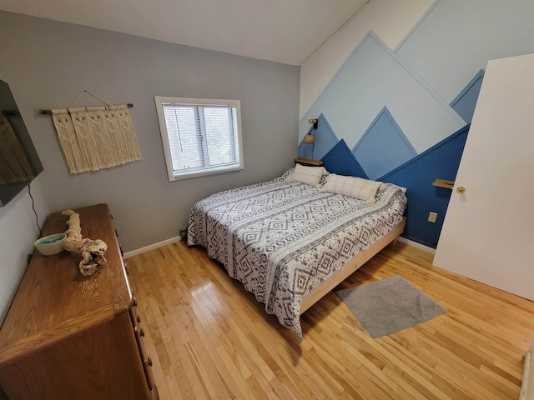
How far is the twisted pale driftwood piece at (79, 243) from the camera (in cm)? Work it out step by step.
Edges: (62, 211), (99, 267)
Physical size ≈ 35.6 cm
Size in pixels = √((99 − 62)² + (267 − 211)²) = 67 px
Focal length ≈ 210 px
Distance = focal length × physical size / size in pixels = 210 × 35.6 / 67 = 111.6 cm
